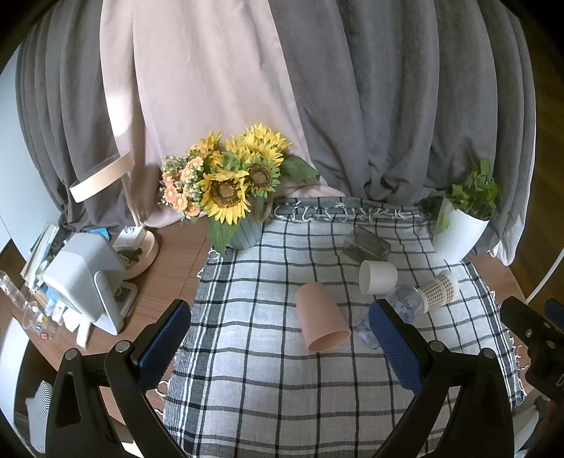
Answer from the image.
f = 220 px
Q: So how far away from us is pixel <361, 107> in this picture (meters)?
A: 0.408 m.
Q: between pixel <356, 154> and pixel <318, 321> which is further from camera
A: Pixel <356, 154>.
Q: Determine whether pixel <353, 112> is positioned at a distance of less than 0.2 m from the camera.
A: No.
Q: What distance separates pixel <278, 408> from the camera (meters)?
A: 0.263 m.
